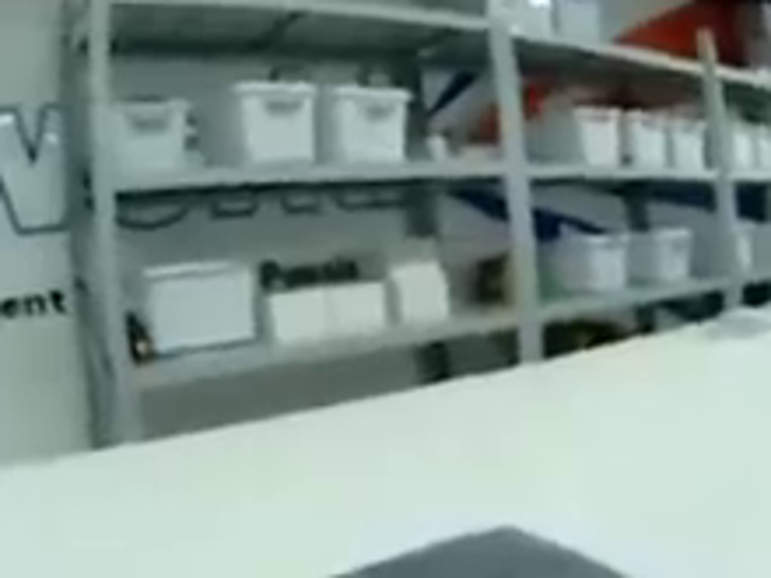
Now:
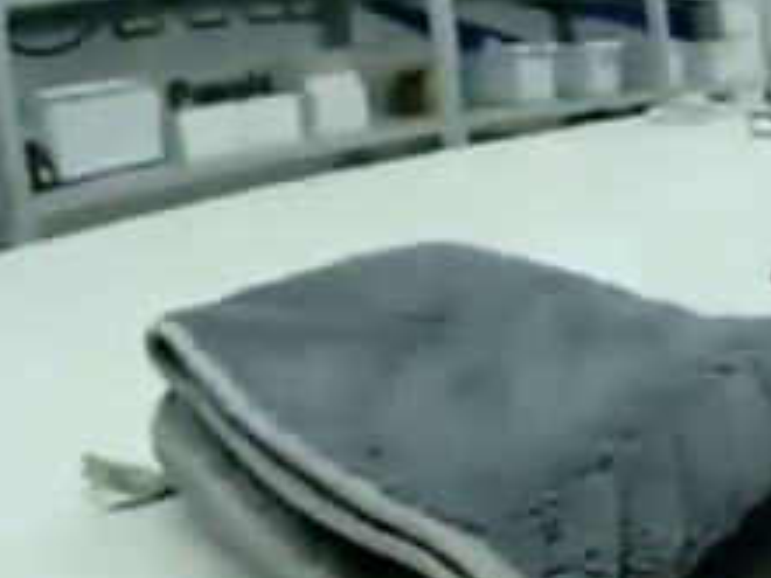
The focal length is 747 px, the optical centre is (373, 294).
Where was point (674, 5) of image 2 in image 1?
[742, 189]
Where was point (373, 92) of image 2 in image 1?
[454, 283]
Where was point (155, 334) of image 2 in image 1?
out of view
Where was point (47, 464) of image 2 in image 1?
out of view
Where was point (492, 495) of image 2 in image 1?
out of view
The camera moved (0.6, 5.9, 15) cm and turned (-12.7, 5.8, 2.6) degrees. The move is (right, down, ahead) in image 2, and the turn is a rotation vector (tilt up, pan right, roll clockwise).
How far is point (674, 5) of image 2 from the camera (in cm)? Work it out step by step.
Same point in image 1: (742, 189)
Lens distortion: too large to triangulate
Depth by eye ~ 415.2 cm
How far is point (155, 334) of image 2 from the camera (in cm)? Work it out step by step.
Same point in image 1: out of view, so can't triangulate
Depth by eye ~ 22.6 cm
